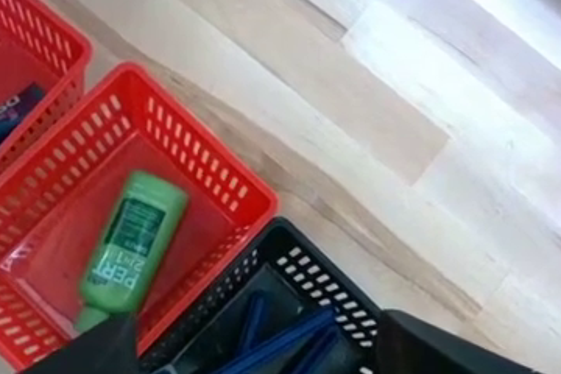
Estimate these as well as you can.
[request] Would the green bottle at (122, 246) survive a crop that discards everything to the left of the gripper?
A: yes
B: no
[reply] B
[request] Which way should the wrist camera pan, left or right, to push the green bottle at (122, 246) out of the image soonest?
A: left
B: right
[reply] B
